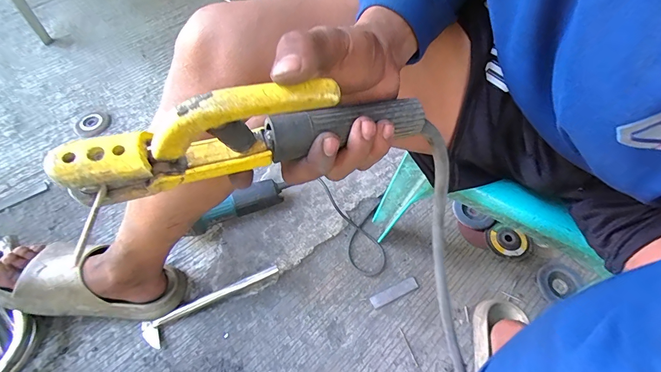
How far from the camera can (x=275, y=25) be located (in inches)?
11.75

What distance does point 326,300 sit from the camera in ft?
2.139

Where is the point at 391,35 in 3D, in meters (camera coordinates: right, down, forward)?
(0.048, -0.119, 0.268)

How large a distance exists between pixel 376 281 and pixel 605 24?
56.0 cm

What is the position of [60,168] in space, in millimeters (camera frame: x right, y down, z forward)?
(-151, -10, 191)

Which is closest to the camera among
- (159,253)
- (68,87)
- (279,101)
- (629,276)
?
(279,101)

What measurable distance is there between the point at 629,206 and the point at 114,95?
1053 mm

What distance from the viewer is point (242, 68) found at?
0.301 m

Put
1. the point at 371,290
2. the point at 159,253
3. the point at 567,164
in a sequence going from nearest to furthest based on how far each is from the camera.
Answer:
the point at 567,164
the point at 159,253
the point at 371,290

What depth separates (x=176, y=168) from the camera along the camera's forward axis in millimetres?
223

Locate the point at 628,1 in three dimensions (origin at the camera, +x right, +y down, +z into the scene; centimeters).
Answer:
(15.5, -9.6, 17.8)

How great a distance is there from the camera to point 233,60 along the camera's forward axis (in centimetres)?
29.6

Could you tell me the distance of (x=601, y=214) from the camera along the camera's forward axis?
36.2 cm

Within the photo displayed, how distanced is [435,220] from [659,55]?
242mm

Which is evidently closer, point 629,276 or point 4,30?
point 629,276

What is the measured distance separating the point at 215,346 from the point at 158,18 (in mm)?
981

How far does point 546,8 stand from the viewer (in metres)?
0.230

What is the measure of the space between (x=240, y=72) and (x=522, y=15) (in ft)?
0.749

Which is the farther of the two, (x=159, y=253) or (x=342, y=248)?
(x=342, y=248)

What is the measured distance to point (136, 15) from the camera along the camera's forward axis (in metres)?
1.058

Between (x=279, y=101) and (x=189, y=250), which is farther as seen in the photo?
(x=189, y=250)

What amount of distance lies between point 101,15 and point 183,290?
0.916 metres

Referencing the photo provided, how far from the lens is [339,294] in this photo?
65.9 cm
